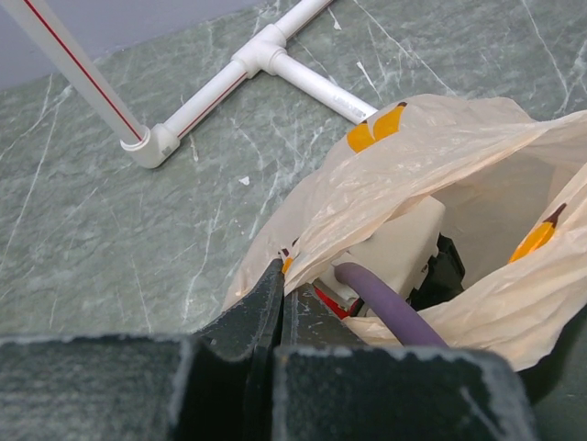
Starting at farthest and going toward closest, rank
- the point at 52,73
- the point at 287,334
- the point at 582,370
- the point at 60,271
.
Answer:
1. the point at 52,73
2. the point at 60,271
3. the point at 582,370
4. the point at 287,334

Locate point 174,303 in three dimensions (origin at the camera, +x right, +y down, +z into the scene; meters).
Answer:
(-0.116, 0.081, 0.390)

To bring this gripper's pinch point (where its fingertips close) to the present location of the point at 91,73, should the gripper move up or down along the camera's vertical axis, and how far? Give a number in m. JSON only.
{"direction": "up", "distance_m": 0.141}

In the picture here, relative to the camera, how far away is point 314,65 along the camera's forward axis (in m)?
0.49

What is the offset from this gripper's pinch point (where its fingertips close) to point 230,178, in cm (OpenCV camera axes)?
(-6.8, -6.5, 29.2)

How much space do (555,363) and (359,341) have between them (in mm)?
68

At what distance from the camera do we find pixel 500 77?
452 millimetres

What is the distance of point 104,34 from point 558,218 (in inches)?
23.19

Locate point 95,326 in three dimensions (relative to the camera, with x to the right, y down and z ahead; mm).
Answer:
(-194, 104, 392)

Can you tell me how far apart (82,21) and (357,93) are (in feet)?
1.19

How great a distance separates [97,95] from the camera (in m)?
0.35

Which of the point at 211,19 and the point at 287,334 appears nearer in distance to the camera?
the point at 287,334

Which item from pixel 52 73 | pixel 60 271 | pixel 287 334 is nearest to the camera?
pixel 287 334

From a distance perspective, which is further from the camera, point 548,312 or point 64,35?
point 64,35

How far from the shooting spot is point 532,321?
0.11 metres

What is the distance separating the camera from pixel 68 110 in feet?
1.70

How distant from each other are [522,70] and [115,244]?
1.644 ft

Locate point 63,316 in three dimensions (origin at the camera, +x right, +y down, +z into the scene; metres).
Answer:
(-0.230, 0.096, 0.401)

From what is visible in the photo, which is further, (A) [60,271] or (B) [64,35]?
(A) [60,271]

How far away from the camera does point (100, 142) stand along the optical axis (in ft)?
1.60

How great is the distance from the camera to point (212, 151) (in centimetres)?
46.1

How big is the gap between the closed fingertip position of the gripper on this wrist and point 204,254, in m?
0.28

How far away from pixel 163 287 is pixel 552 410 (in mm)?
359

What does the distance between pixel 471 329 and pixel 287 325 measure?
0.06 m

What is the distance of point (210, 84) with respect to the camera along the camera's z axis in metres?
0.47

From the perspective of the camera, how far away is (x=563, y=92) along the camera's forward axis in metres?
0.43

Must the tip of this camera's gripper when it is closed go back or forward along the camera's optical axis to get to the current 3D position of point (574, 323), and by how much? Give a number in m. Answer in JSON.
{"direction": "back", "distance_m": 0.041}
